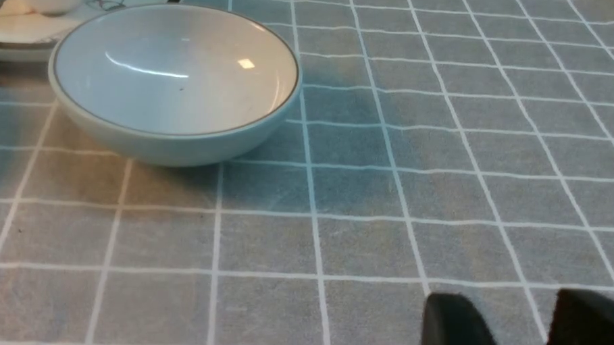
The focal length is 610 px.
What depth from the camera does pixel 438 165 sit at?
329mm

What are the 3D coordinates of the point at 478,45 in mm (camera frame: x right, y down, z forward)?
(119, -88, 432)

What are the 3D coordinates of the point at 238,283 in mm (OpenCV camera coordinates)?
(-29, 47, 257)

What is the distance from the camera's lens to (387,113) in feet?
1.185

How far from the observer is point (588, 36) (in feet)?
1.508

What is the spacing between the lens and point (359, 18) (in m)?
0.443

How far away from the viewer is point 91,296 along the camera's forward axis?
244 mm

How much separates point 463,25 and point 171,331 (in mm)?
321

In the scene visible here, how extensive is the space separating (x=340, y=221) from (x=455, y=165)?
0.081 meters

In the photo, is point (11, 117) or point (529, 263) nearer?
point (529, 263)

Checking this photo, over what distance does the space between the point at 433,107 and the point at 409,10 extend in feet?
0.397

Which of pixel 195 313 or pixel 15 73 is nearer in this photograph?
pixel 195 313

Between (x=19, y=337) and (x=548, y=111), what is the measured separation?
0.313 m

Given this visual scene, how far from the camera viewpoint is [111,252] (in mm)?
262

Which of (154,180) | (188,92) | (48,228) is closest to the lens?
(48,228)

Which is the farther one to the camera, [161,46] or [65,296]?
[161,46]

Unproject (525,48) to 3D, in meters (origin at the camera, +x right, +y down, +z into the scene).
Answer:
(0.152, -0.087, 0.435)

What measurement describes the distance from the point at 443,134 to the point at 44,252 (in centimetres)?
21.8

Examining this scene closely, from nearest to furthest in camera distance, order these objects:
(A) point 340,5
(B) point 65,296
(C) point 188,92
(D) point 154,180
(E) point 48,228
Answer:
(B) point 65,296
(E) point 48,228
(D) point 154,180
(C) point 188,92
(A) point 340,5

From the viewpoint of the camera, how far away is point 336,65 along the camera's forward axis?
0.394 meters

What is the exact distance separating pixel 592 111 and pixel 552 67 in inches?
1.92

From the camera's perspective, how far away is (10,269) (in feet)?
0.817

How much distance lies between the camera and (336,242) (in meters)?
0.280
